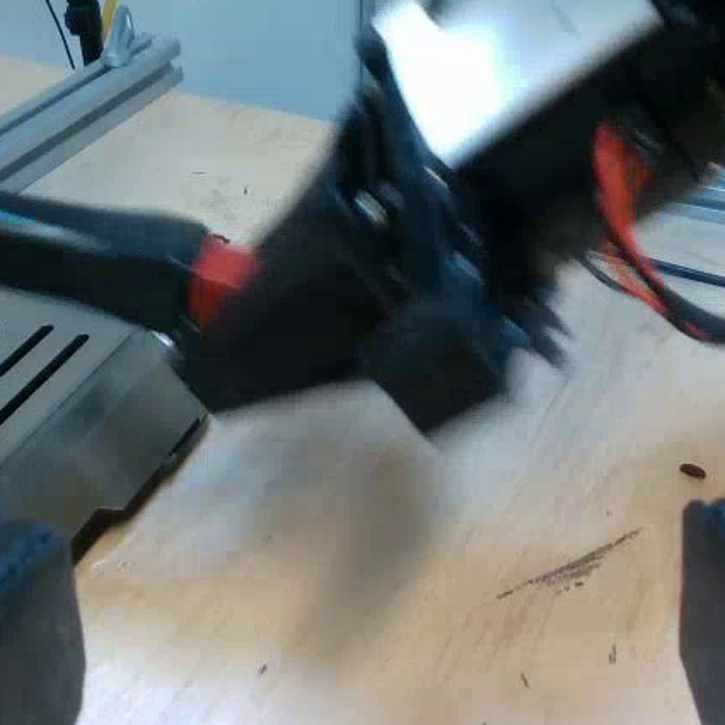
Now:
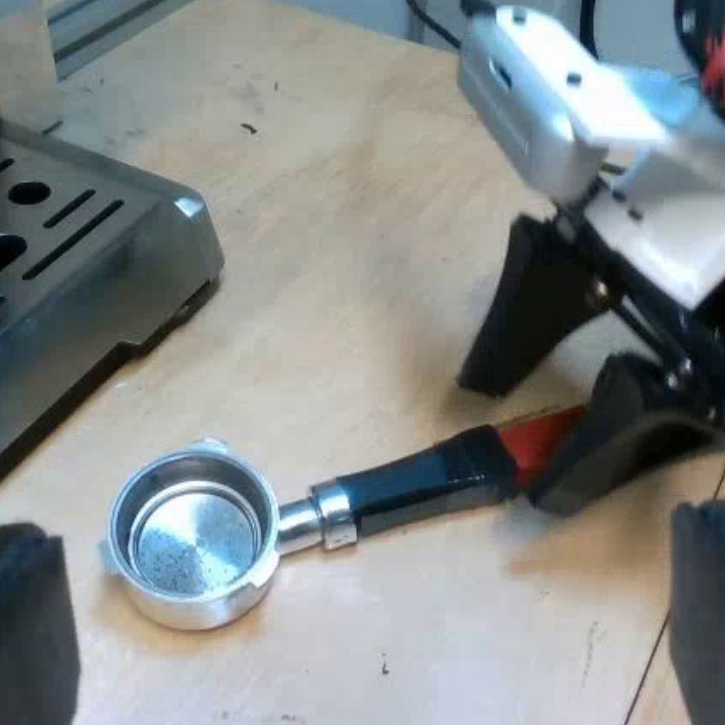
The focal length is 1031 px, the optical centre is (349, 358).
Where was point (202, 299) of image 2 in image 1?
[191, 444]
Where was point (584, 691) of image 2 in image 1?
out of view
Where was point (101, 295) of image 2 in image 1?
[70, 456]
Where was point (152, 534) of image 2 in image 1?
out of view
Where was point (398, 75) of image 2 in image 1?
hidden
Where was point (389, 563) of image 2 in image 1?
out of view
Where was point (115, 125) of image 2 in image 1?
hidden
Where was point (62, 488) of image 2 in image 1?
hidden
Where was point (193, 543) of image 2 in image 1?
out of view
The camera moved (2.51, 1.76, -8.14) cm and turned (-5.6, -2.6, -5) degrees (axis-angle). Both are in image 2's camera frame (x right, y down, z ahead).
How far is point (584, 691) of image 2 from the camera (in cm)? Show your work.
In image 1: out of view, so can't triangulate
Depth ~ 37.0 cm
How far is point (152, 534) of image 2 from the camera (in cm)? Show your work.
In image 1: out of view, so can't triangulate
Depth ~ 38.4 cm
